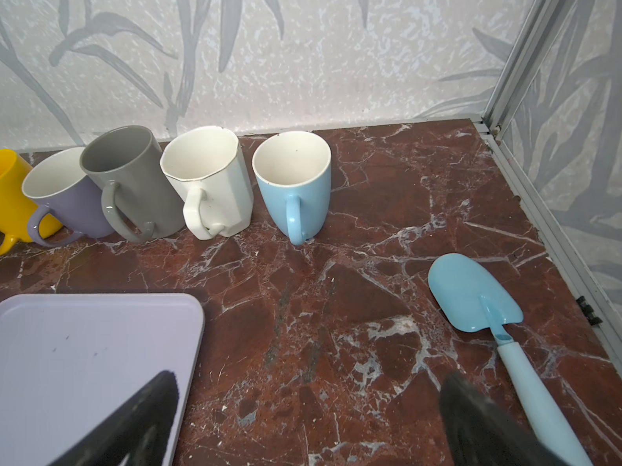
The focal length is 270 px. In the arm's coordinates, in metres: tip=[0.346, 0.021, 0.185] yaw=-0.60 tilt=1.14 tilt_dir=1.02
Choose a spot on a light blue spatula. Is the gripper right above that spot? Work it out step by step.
Light blue spatula: pixel (477, 304)
Spot straight below the gripper: (322, 426)
Offset right in the picture ≈ 0.155 m
Offset up in the picture ≈ 0.088 m
Picture right, in the arm's axes = (cos(yaw), sin(yaw)) = (cos(-0.60), sin(-0.60)) = (0.825, -0.565)
Picture up, in the arm's axes = (-sin(yaw), cos(yaw)) = (0.565, 0.825)
Move = offset right * picture right + offset up * picture up = 0.155 * (0.825, -0.565) + 0.088 * (0.565, 0.825) = (0.178, -0.015) m
New position = tip + move = (0.346, 0.021) + (0.178, -0.015) = (0.524, 0.006) m
Length of the move = sqrt(0.178^2 + (-0.015)^2) = 0.179 m
Lined up (within 0.02 m)? 0.179 >= 0.02, so no
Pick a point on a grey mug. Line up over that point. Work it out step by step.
Grey mug: pixel (153, 203)
Spot straight below the gripper: (322, 426)
Offset right in the picture ≈ -0.194 m
Offset up in the picture ≈ 0.209 m
Picture right, in the arm's axes = (cos(yaw), sin(yaw)) = (cos(-0.60), sin(-0.60)) = (0.825, -0.565)
Picture up, in the arm's axes = (-sin(yaw), cos(yaw)) = (0.565, 0.825)
Move = offset right * picture right + offset up * picture up = -0.194 * (0.825, -0.565) + 0.209 * (0.565, 0.825) = (-0.042, 0.282) m
New position = tip + move = (0.346, 0.021) + (-0.042, 0.282) = (0.304, 0.303) m
Length of the move = sqrt((-0.042)^2 + 0.282^2) = 0.285 m
Lined up to begin with (within 0.02 m)? 0.285 >= 0.02, so no
